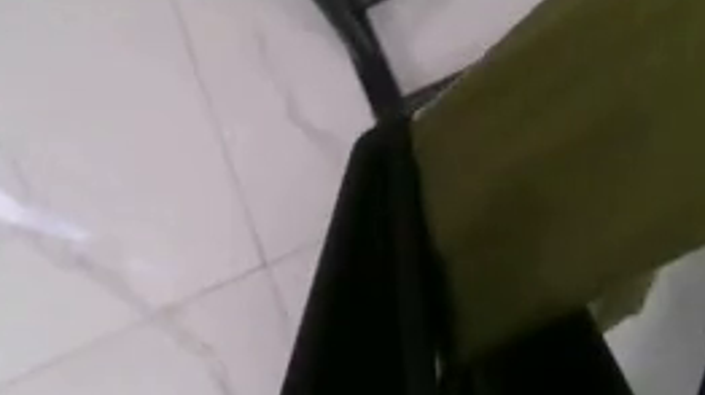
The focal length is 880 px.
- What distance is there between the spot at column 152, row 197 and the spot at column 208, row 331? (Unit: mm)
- 180 millimeters
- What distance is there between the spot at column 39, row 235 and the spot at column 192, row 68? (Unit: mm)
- 279 millimeters
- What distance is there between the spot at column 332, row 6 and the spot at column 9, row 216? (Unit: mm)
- 518 millimeters
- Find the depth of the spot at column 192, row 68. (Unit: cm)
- 107.8 centimeters
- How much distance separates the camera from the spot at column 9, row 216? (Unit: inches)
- 42.8 inches
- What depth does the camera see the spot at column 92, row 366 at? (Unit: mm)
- 1008 millimeters
